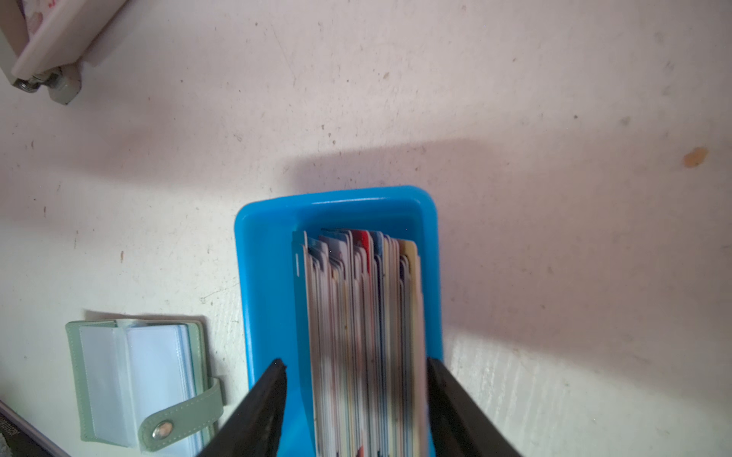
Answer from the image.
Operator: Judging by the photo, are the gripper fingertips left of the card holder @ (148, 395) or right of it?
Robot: Right
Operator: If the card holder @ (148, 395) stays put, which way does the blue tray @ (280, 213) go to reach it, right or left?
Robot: Left
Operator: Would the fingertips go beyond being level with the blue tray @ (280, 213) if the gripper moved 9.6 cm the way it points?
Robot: Yep
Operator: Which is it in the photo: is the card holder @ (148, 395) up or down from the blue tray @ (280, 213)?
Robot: Down
